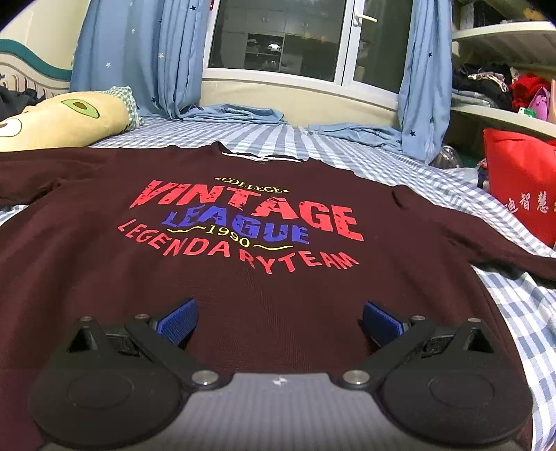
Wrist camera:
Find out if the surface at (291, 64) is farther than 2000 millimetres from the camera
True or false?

false

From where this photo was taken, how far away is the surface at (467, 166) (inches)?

I'd estimate 39.6 inches.

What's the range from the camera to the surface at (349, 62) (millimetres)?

Approximately 1239 millimetres.

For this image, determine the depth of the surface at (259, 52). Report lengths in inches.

The surface at (259, 52) sits about 49.2 inches away.

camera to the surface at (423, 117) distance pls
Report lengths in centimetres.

The camera is 105.8 centimetres from the surface at (423, 117).

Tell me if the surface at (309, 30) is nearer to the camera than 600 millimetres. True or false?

false

